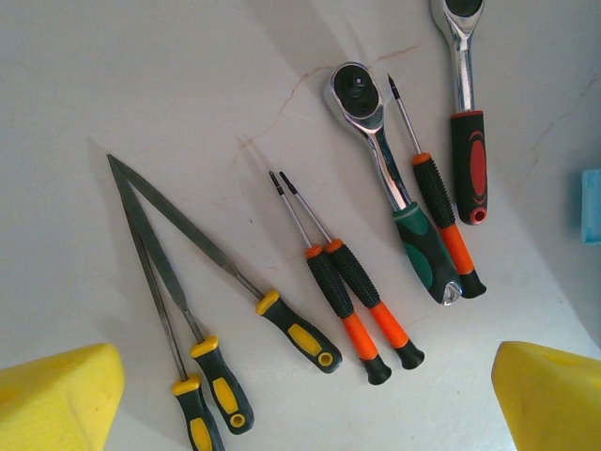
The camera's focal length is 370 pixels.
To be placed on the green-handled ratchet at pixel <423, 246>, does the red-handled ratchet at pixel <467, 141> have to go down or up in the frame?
down
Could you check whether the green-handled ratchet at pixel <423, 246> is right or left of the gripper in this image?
right
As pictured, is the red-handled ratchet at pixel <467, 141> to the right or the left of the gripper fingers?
right
